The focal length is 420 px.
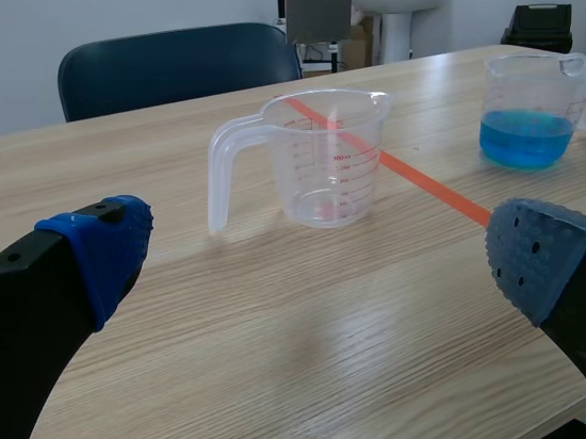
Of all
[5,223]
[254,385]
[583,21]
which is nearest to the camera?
[254,385]

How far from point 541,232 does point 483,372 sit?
5.92 inches

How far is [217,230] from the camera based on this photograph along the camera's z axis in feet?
1.088

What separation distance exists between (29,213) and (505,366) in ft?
1.280

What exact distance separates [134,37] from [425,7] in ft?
6.304

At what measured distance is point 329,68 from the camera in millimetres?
2471

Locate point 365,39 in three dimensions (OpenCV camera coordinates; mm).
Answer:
(419, -1034, 2420)

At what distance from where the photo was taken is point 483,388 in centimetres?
20.6

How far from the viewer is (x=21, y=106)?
150.2cm

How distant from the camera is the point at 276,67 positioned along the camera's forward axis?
2.639ft

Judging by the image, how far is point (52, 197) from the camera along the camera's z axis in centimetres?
39.5

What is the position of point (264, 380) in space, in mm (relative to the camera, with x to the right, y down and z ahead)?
(-15, 83, 214)

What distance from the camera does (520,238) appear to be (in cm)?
9.7

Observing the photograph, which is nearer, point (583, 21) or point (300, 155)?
point (300, 155)

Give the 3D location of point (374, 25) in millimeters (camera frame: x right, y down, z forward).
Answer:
(461, -1104, 2384)

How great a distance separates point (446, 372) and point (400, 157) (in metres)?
0.265

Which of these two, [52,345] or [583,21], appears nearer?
[52,345]

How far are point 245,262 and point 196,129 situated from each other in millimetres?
293

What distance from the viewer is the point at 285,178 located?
307 millimetres

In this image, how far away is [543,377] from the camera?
20.9 centimetres

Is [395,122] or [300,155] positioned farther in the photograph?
[395,122]

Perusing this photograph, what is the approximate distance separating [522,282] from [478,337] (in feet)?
0.496

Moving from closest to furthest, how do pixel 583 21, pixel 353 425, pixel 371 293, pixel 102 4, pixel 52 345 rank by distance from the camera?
1. pixel 52 345
2. pixel 353 425
3. pixel 371 293
4. pixel 102 4
5. pixel 583 21
